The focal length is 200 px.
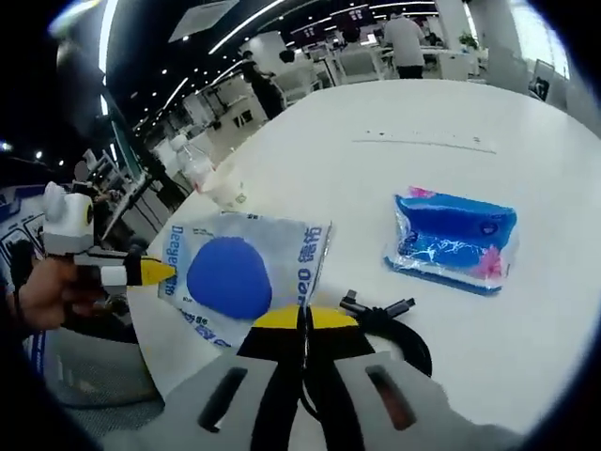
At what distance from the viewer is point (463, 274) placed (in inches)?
5.22

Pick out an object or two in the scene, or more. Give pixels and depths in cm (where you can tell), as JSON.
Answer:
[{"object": "cable", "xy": [390, 334]}, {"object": "tissue pack", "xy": [242, 272], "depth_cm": 16.3}]

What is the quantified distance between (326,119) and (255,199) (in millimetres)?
331

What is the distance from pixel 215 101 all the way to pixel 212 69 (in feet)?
3.256

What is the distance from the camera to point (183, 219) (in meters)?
0.452

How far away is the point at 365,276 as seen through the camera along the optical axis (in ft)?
0.602

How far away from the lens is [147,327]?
246 millimetres

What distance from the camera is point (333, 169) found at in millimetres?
326

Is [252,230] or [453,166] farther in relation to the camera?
[453,166]

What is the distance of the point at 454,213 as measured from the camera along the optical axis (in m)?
0.141

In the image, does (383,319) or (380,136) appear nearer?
(383,319)

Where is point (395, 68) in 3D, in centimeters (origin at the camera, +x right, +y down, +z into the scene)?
(113.6, -190.2, 168.8)

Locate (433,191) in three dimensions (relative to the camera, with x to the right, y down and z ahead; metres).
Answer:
(0.166, -0.041, 0.213)

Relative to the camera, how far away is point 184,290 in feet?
0.644

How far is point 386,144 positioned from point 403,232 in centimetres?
22.2

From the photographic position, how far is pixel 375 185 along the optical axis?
262 mm

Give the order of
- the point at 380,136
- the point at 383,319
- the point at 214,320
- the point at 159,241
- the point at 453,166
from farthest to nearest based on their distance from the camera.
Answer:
1. the point at 159,241
2. the point at 380,136
3. the point at 453,166
4. the point at 214,320
5. the point at 383,319

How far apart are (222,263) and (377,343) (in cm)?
15.7
